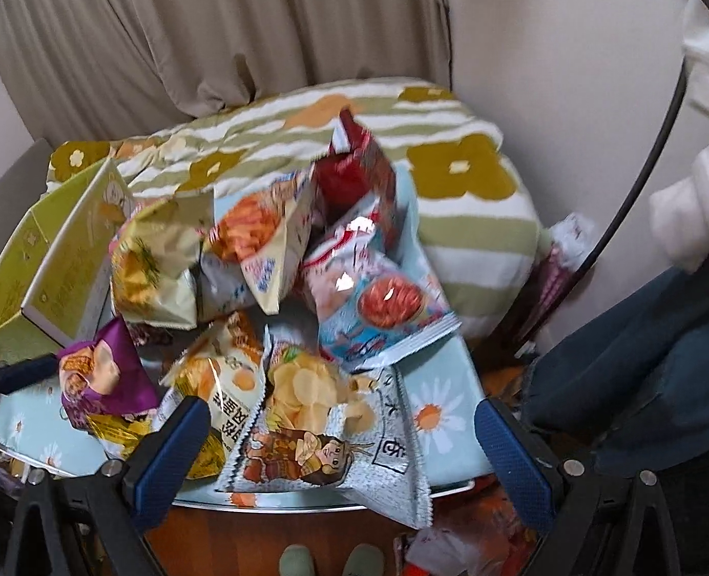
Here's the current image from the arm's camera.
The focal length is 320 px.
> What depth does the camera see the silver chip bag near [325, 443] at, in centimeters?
14.0
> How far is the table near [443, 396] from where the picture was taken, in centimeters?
19.4
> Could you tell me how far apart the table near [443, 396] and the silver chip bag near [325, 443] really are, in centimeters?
9.1
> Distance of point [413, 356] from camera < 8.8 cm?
Nope.
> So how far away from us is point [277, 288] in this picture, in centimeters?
18.3
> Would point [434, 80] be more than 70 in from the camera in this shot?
Nope.
